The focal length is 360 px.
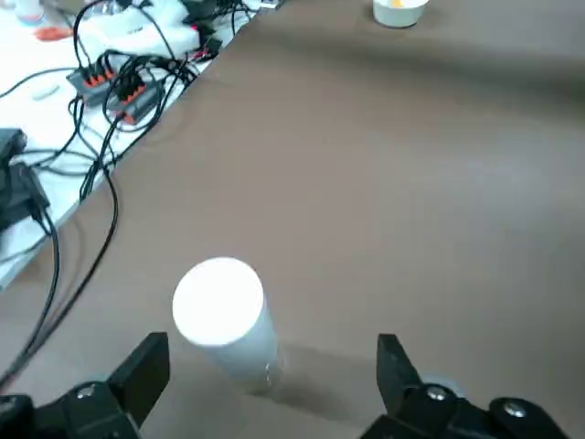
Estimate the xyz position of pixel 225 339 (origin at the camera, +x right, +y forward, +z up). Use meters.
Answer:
(-0.042, 0.216, -0.070)

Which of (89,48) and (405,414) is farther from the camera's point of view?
(89,48)

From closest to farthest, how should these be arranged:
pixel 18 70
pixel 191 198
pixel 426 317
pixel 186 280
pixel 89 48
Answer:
pixel 186 280 < pixel 426 317 < pixel 191 198 < pixel 89 48 < pixel 18 70

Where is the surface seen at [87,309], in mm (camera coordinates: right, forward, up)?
(-248, 423, -102)

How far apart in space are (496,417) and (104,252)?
1.595 ft

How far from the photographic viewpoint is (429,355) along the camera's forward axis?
14.74 inches

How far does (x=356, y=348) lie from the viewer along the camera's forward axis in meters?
0.383

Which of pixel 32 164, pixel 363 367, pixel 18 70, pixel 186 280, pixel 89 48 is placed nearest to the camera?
pixel 186 280

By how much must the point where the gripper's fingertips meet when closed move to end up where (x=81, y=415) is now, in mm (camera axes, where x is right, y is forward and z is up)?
(-46, -67, 2)

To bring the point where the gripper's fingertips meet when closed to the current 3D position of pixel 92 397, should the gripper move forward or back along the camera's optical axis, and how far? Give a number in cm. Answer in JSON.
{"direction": "back", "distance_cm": 5.8}

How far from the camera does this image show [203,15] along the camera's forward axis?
30.94 inches

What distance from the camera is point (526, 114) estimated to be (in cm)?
57.9

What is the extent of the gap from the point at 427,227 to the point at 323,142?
0.212 meters

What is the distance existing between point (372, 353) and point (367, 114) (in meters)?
0.394

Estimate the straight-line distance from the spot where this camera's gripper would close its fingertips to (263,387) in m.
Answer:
0.229

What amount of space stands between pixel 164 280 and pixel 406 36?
0.678 meters

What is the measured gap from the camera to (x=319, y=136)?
575 mm

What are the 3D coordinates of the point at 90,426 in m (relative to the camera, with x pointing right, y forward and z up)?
(-0.047, 0.081, -0.047)

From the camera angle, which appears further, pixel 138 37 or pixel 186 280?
pixel 138 37

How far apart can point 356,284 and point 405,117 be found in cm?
32.1

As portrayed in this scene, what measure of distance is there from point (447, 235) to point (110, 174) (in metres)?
0.503

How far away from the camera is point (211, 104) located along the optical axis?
0.637 metres

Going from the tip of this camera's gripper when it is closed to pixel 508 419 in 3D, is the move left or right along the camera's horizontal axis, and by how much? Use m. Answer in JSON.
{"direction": "right", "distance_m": 0.061}

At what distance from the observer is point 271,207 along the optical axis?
0.499 metres

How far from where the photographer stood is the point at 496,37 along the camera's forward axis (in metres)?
0.716

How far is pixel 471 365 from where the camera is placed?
0.366 meters

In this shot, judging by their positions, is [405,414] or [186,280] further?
[186,280]
